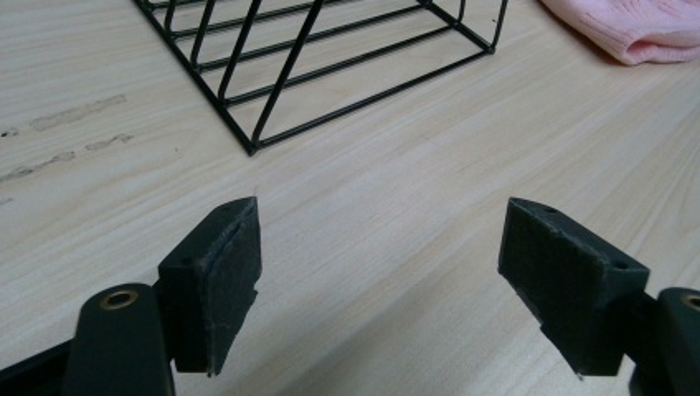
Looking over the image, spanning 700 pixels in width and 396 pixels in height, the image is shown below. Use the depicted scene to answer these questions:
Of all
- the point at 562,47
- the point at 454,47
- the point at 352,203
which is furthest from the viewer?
the point at 562,47

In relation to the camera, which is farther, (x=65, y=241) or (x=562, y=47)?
(x=562, y=47)

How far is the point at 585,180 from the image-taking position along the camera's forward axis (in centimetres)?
20.1

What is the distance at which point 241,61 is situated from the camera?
0.207 meters

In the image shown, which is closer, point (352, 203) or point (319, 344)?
point (319, 344)

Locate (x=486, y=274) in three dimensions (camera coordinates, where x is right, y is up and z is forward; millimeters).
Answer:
(60, -34, 157)

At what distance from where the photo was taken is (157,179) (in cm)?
15.5

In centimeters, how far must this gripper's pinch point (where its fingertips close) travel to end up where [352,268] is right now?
4.2

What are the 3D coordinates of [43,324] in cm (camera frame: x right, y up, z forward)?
(-10.2, -4.2, 11.9)

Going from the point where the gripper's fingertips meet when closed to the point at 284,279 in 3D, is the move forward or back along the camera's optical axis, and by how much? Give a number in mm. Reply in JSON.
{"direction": "forward", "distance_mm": 27}

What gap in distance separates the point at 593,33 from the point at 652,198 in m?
0.151

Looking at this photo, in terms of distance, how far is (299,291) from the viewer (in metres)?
0.139

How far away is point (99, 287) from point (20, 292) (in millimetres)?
24

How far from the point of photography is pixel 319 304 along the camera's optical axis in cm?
13.8

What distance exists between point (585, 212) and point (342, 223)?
13.0 centimetres

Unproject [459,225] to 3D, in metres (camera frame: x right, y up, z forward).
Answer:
(0.052, -0.013, 0.169)

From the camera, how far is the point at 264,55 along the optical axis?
8.40 inches

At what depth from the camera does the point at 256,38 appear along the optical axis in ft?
0.724

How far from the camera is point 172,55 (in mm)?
199

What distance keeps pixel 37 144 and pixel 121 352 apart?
151mm

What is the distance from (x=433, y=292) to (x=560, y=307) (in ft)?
0.243

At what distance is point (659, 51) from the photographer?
11.15 inches

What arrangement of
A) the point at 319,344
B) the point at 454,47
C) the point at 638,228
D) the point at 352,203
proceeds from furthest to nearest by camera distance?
the point at 454,47 → the point at 638,228 → the point at 352,203 → the point at 319,344

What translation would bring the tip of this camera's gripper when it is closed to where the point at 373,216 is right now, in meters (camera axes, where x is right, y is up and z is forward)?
(0.001, -0.001, 0.050)

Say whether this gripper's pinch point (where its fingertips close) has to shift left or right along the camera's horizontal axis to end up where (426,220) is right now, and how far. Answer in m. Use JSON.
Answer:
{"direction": "right", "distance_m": 0.026}

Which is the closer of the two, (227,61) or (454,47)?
(227,61)

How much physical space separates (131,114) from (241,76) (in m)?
0.060
